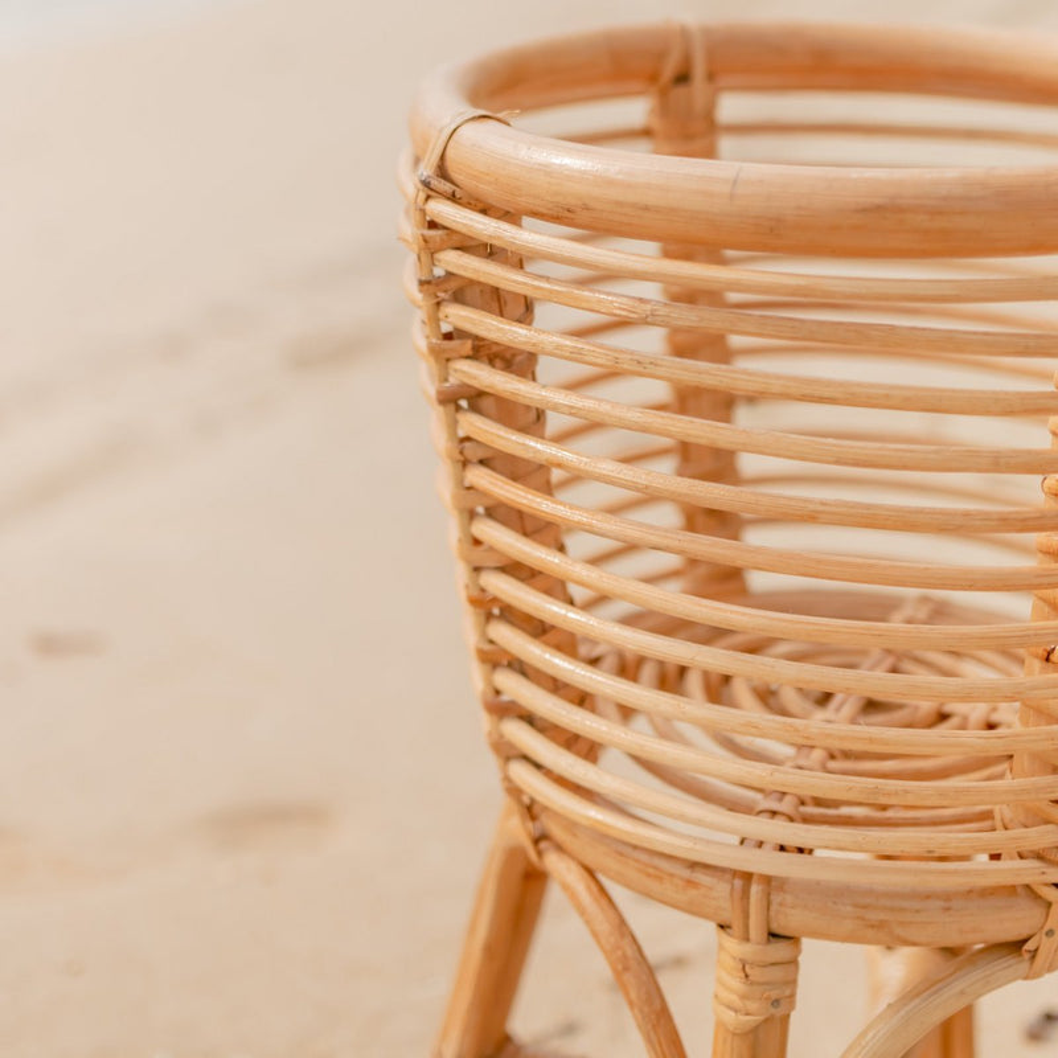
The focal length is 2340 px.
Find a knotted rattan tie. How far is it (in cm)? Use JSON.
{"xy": [685, 97], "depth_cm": 87.6}
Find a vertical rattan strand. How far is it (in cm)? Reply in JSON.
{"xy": [697, 140], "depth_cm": 88.3}
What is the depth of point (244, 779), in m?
1.164
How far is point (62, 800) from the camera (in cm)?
115.1
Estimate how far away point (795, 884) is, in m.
0.707
